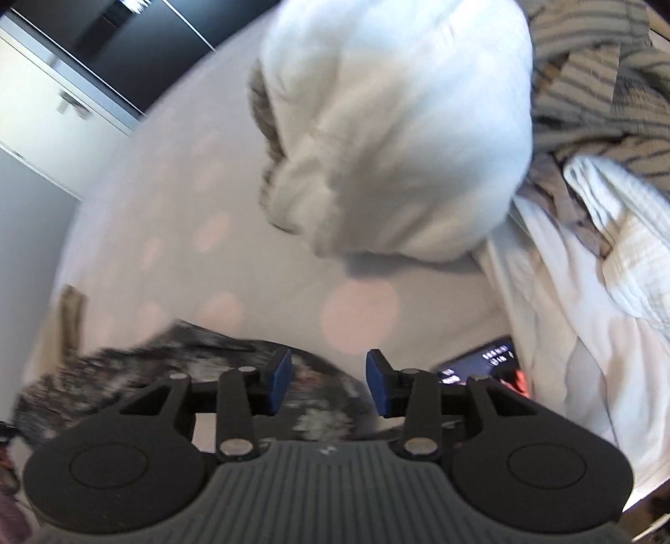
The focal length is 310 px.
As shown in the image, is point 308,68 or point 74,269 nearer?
point 308,68

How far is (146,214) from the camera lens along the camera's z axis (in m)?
0.582

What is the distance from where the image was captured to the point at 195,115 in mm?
694

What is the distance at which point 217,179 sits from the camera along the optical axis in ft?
1.551

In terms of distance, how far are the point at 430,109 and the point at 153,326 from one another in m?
0.442

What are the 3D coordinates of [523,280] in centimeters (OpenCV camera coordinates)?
(12.8, -0.3, 17.8)

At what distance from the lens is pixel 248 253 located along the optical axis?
361mm

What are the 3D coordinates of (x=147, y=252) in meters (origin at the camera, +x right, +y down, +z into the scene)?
(-0.331, -0.060, 0.505)

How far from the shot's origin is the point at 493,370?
0.186 meters

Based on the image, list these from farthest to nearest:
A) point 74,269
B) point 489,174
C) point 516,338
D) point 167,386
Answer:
point 74,269
point 516,338
point 489,174
point 167,386

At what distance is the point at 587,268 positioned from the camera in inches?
5.69

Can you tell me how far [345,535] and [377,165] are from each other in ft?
0.515

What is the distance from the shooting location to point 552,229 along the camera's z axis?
0.525 ft

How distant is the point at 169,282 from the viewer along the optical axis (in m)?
0.427

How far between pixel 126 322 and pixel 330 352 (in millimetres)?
401

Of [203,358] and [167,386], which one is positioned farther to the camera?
[203,358]

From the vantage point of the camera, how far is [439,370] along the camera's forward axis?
0.208 m

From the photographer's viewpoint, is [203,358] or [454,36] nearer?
[454,36]

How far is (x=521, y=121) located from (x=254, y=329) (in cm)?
28.9

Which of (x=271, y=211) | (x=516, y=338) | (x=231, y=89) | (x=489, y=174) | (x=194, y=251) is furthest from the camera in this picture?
(x=231, y=89)

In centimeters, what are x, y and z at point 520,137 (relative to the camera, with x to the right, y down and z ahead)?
(9.7, -7.5, 12.5)

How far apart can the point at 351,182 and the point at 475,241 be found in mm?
87

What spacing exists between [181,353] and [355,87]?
0.332 m
